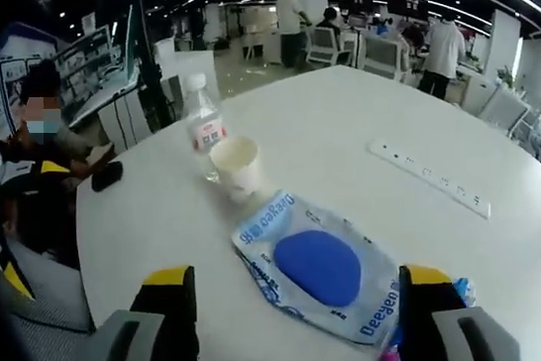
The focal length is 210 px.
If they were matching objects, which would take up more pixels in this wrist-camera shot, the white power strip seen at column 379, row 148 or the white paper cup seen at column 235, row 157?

the white paper cup

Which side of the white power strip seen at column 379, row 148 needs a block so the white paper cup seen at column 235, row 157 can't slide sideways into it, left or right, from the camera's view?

left

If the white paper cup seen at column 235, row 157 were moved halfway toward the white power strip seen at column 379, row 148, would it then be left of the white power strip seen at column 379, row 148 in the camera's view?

yes

